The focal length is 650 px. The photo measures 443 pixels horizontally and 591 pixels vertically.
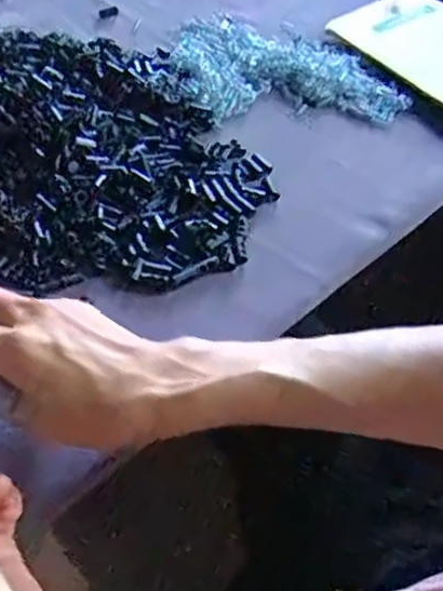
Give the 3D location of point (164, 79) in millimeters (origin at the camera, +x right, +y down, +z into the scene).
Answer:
(-50, -189, 558)

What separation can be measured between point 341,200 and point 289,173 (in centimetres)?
4.4

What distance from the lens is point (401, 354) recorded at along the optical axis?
0.33 meters

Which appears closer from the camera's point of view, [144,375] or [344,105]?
[144,375]

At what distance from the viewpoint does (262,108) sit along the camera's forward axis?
0.56m

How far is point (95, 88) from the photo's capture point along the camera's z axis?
1.732 feet

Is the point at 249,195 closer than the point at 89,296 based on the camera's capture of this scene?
No

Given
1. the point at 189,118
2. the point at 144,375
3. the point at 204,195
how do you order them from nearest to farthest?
1. the point at 144,375
2. the point at 204,195
3. the point at 189,118

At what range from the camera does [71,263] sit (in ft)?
1.39

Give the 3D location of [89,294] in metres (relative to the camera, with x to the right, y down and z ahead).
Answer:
(-0.086, -0.001, 0.419)

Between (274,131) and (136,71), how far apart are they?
0.14 m

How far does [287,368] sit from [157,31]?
0.42 meters

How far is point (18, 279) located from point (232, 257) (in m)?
0.14

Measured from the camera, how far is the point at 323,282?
17.77 inches

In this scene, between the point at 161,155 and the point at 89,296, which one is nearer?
the point at 89,296

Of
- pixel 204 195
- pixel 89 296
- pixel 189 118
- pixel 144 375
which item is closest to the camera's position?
pixel 144 375

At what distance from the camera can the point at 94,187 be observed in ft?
1.51

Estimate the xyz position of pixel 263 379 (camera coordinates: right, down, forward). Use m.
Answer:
(0.019, 0.039, 0.315)

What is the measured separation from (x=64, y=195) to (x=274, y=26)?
304 millimetres

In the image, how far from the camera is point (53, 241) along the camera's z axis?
0.43 metres

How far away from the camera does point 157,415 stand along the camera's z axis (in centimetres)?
31.3

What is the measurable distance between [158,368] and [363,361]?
9.7 cm

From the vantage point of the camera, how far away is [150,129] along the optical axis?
51.4 cm
